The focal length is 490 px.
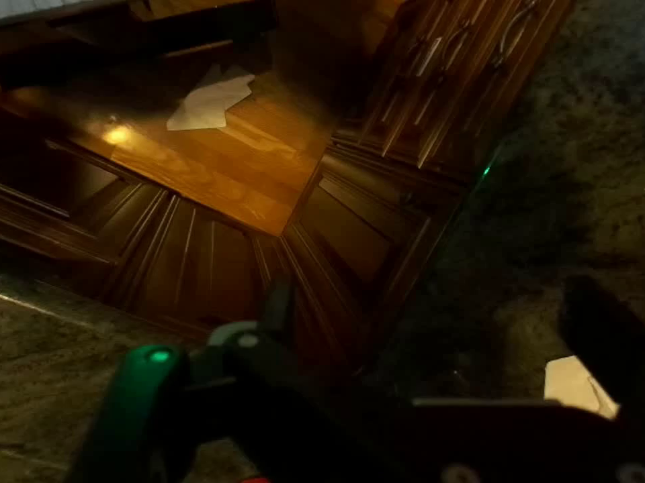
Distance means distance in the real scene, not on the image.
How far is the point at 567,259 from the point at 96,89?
1.195m

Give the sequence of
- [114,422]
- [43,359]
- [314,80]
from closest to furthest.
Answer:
[114,422] → [43,359] → [314,80]

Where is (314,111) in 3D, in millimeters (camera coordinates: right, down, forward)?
(-21, -363, 1376)

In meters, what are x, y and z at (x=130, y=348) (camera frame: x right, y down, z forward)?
(-0.178, 0.099, 0.459)

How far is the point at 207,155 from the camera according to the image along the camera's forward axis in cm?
136.3

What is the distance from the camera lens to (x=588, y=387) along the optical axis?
577mm

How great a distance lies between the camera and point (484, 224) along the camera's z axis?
0.512 metres

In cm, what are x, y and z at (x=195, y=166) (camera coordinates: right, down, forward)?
(-34.8, -20.8, 136.3)

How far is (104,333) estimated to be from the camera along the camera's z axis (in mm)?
451

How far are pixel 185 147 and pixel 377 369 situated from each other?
39.61 inches

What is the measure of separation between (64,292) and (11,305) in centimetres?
4.0

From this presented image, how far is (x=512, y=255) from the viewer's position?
0.524m

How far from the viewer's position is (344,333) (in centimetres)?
68.2

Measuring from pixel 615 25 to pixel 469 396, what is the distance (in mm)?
414

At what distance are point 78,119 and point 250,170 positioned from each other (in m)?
0.452

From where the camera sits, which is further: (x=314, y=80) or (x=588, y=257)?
(x=314, y=80)

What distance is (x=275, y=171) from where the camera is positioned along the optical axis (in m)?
1.407

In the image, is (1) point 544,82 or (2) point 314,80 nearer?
(1) point 544,82

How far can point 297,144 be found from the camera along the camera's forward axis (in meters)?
1.398

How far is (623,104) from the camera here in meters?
0.506

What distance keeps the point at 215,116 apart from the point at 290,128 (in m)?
0.206

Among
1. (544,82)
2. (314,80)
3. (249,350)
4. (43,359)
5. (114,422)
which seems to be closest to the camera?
(114,422)

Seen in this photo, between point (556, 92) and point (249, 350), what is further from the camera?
point (556, 92)
